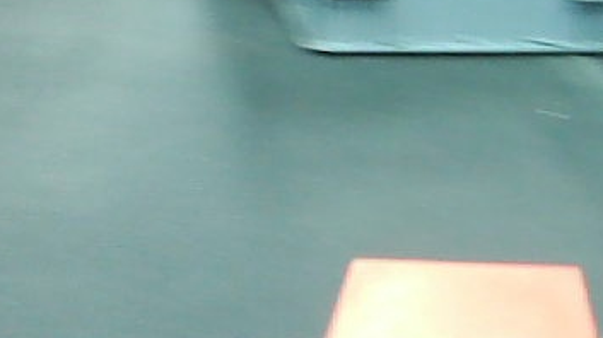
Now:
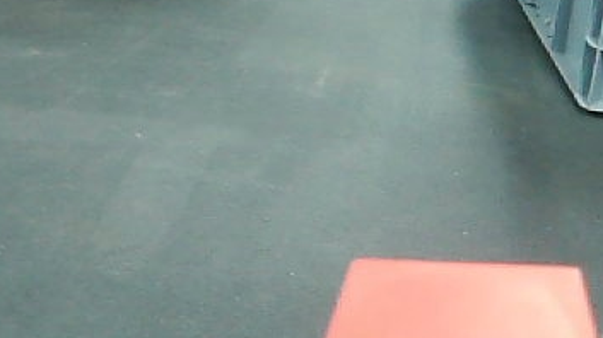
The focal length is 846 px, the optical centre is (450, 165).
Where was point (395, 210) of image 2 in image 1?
[119, 143]
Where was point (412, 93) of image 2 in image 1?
[145, 45]
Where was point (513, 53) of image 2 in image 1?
[249, 7]
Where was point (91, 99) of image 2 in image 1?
out of view
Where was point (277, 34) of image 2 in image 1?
[4, 1]
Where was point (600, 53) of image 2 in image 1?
out of view
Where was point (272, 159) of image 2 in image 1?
out of view
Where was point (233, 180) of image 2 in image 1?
out of view
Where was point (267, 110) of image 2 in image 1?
out of view
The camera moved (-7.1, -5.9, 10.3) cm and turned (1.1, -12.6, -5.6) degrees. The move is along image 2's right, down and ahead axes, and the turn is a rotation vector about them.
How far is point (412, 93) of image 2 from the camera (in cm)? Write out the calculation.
Same point in image 1: (145, 45)
Lens distortion: small
With the camera's turn undone = (145, 45) rotated by (-1.1, 12.6, 5.6) degrees = (354, 48)
Parallax in x = 354 - 412 = -58 px
Pixels from centre = 354 - 450 = -96 px
Depth = (focal length * move right - pixels from centre * move ahead) / parallax = (846 * (-7.1) - (-96) * 10.3) / (-58) = (-6006.6 - (-988.8)) / (-58) = -5017.8 / (-58) = 86.5 cm
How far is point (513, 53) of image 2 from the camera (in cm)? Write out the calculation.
Same point in image 1: (249, 7)
Lens distortion: small
With the camera's turn undone = (249, 7) rotated by (-1.1, 12.6, 5.6) degrees = (454, 18)
Parallax in x = 454 - 513 = -59 px
Pixels from centre = 454 - 450 = 4 px
Depth = (focal length * move right - pixels from centre * move ahead) / parallax = (846 * (-7.1) - 4 * 10.3) / (-59) = (-6006.6 - 41.2) / (-59) = -6047.8 / (-59) = 102.5 cm
